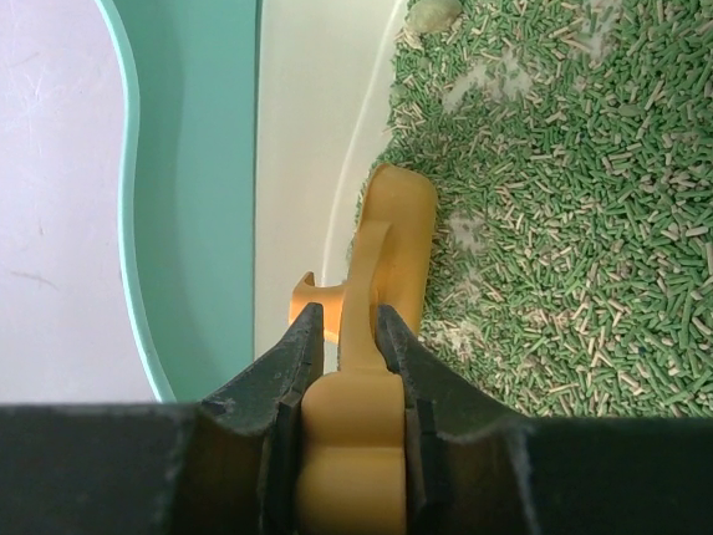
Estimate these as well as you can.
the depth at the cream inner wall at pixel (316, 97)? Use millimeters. Around 268 millimeters.
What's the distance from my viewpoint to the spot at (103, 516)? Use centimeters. Somewhere near 3.3 centimeters.
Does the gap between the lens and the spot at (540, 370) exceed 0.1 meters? yep
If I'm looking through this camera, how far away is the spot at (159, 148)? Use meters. The spot at (159, 148) sits about 0.214 meters away.
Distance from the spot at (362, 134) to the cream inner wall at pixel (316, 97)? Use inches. I get 1.4 inches.
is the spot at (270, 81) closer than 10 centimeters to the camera nope
